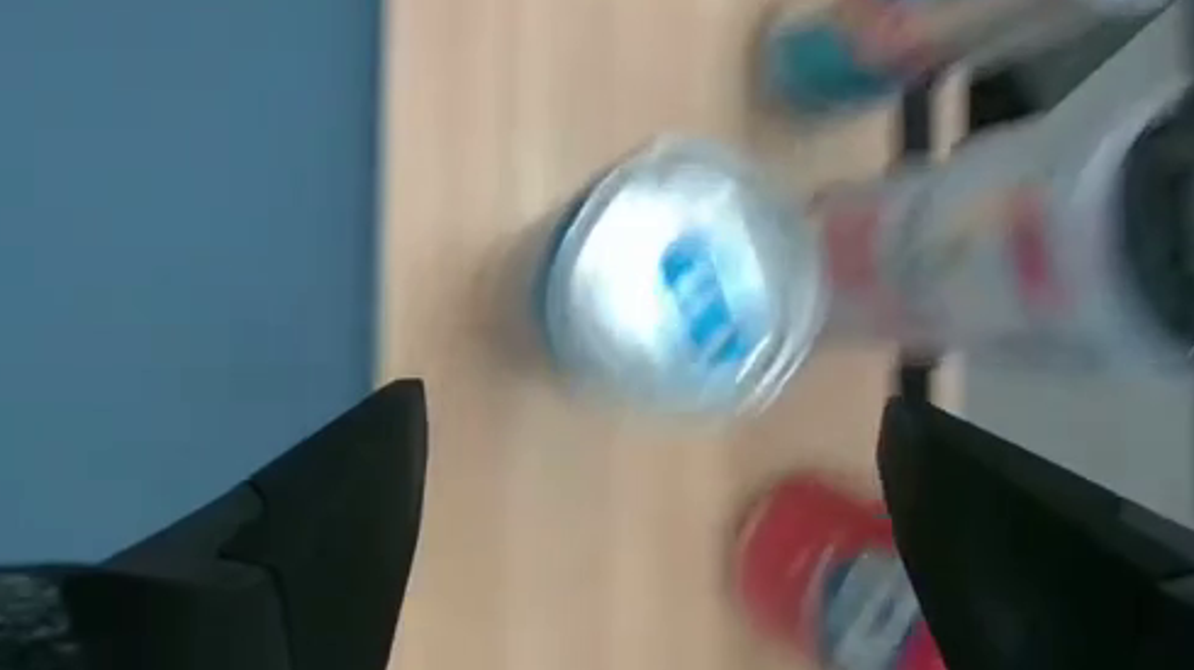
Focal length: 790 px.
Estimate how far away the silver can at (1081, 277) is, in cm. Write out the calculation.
Physical span ≈ 4.9 cm
Endpoints: (1064, 130), (1092, 365)
Span in pixels = √((1092 − 1064)² + (365 − 130)²) = 237 px
Distance = focal length × physical span / span in pixels = 790 × 4.9 / 237 = 16.3 cm
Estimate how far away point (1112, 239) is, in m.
0.150
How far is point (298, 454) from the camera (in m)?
0.080
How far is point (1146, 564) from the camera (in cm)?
6.4
